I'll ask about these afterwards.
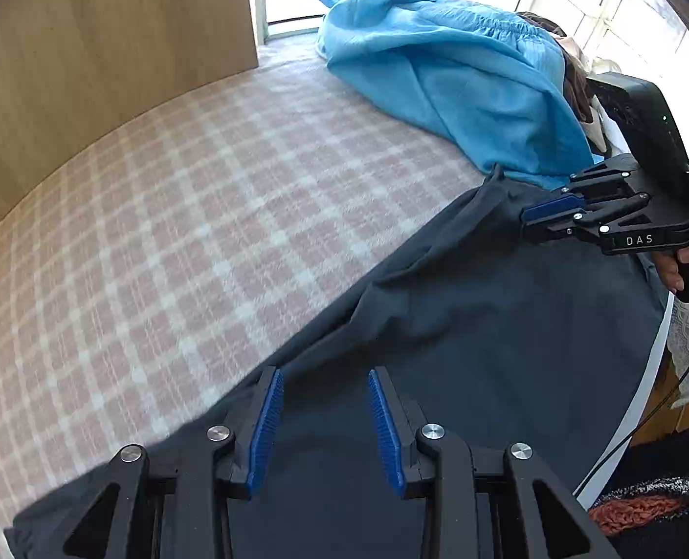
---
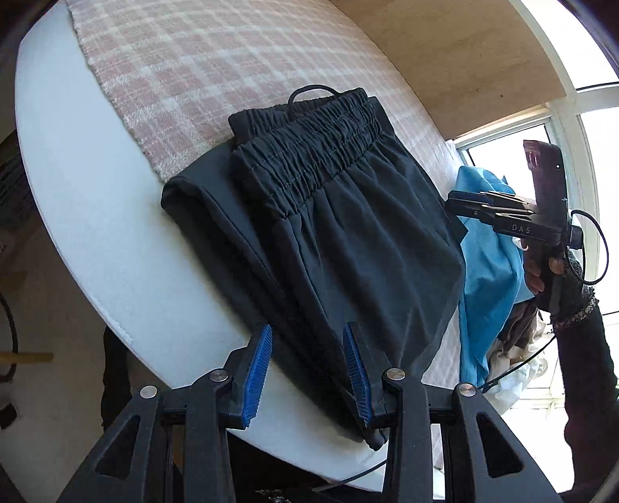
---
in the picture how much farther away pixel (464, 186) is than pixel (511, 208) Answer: About 144 millimetres.
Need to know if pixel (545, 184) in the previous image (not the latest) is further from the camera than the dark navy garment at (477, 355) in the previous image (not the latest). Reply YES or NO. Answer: YES.
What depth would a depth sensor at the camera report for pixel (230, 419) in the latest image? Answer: Maybe 59 millimetres.
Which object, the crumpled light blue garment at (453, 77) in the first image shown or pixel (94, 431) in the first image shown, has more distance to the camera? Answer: The crumpled light blue garment at (453, 77) in the first image shown is farther.
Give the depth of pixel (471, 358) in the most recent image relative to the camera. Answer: It's about 416 millimetres away.
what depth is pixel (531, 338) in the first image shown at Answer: Roughly 205 millimetres.
